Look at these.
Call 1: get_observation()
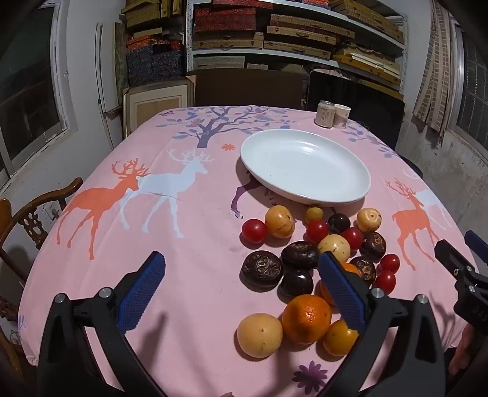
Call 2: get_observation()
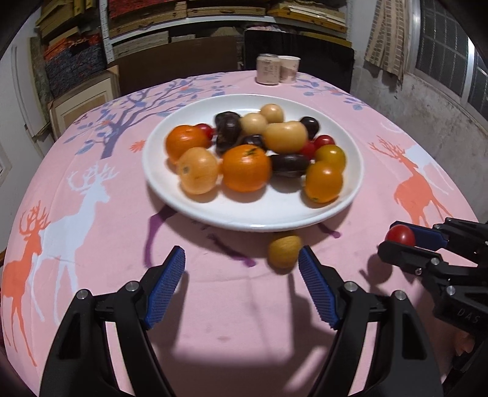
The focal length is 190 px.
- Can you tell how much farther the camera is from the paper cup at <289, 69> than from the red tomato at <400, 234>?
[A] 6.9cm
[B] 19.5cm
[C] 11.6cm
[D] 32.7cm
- [D]
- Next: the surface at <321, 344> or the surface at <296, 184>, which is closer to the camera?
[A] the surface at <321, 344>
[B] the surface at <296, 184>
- [A]
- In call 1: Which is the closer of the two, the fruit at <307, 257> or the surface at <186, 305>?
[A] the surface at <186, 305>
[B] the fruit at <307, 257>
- [A]
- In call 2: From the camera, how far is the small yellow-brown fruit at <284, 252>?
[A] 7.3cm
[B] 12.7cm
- [B]
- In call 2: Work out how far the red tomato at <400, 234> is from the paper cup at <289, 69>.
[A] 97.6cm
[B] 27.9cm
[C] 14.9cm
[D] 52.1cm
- [D]
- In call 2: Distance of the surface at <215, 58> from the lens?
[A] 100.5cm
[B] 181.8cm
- [A]
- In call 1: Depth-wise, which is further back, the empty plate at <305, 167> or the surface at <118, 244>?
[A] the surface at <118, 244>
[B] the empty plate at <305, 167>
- [B]
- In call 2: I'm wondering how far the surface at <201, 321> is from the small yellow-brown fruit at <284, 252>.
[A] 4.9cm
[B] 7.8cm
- [B]
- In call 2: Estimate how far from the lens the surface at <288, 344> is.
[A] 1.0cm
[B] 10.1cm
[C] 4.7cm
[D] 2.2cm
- [B]
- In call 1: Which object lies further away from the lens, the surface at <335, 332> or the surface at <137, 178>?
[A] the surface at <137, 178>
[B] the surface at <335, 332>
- [A]
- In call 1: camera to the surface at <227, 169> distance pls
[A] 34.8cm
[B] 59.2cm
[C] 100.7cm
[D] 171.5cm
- [A]
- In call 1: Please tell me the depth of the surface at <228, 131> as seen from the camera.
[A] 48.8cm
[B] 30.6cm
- [A]
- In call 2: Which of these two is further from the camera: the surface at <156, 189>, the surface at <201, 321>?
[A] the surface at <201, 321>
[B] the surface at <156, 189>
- [B]
